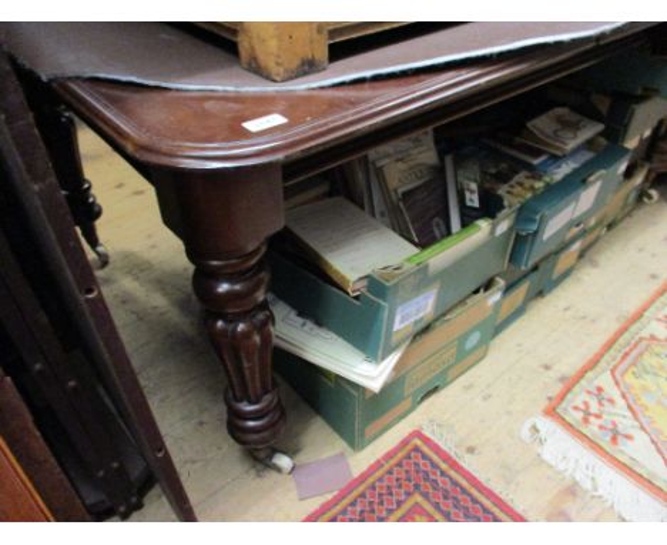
(1) Tell me the distance between the camera and the cardboard box at column 398, row 290.
Solution: About 1.50m.
(2) From this vantage point, how far off is the spot at pixel column 560, row 328?
Solution: About 2.11m.
(3) Say the depth of the spot at pixel column 508, row 427.
Solution: About 1.84m.
